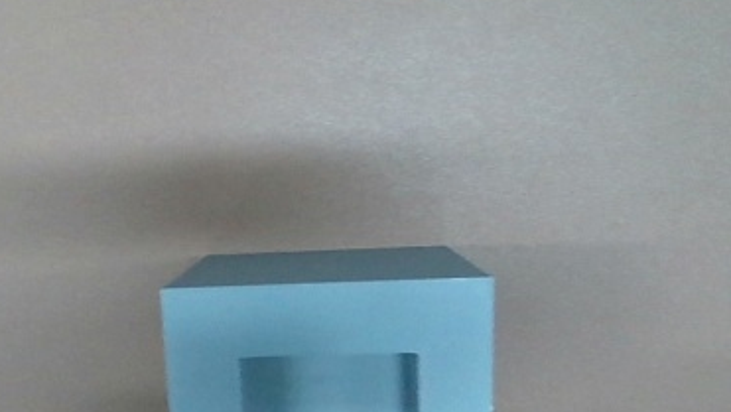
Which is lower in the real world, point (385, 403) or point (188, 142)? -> Point (188, 142).
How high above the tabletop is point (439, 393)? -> 77mm.
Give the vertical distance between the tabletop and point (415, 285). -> 77mm.
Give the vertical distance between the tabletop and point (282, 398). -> 67mm.
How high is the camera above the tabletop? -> 284mm.
